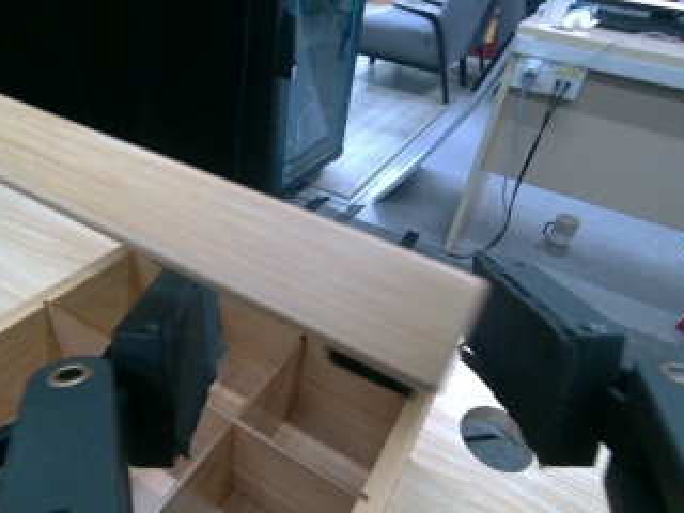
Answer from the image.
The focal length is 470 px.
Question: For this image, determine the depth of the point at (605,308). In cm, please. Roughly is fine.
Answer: 157 centimetres

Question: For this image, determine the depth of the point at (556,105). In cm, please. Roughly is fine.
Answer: 133 centimetres

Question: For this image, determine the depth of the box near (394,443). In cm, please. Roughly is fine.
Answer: 22 centimetres

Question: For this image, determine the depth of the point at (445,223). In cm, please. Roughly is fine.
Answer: 184 centimetres

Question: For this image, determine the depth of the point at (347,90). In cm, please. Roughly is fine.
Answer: 203 centimetres

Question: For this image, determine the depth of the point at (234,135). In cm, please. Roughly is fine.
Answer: 134 centimetres

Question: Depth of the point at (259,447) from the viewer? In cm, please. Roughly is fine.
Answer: 22 centimetres

